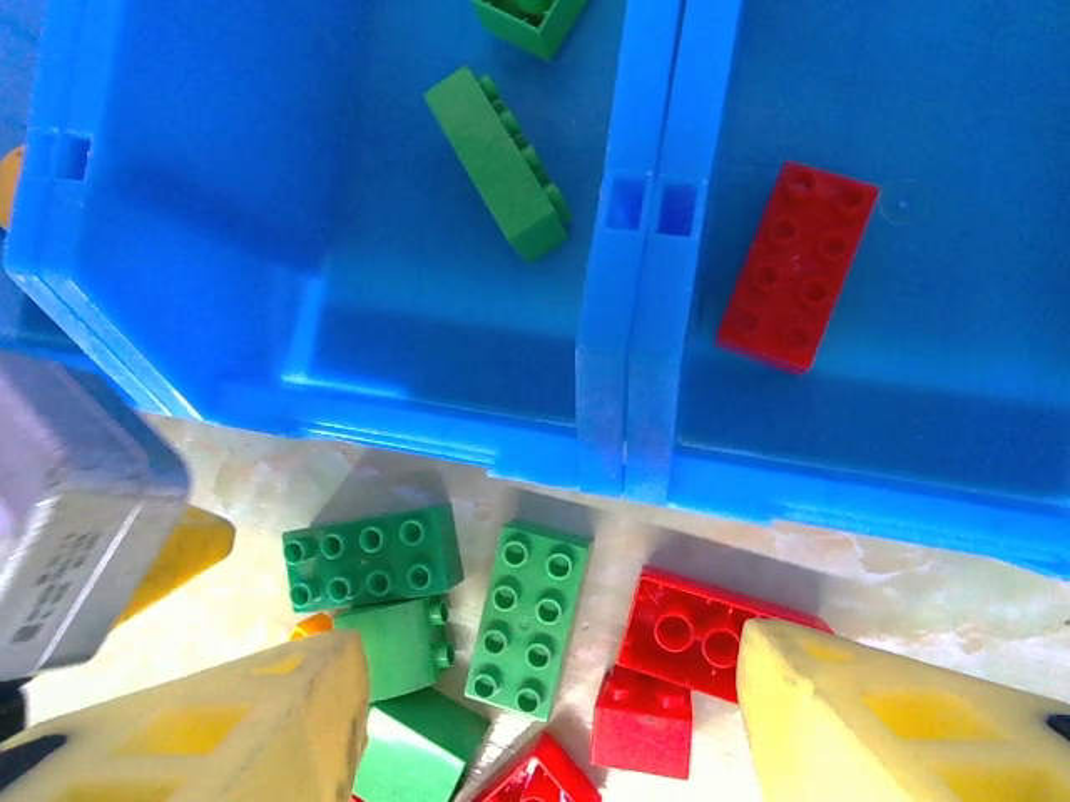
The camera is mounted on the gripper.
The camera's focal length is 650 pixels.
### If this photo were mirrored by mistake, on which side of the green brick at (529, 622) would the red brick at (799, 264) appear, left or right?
left

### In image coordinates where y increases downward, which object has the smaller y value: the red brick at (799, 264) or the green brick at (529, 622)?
the red brick

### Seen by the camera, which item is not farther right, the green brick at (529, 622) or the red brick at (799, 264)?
the green brick

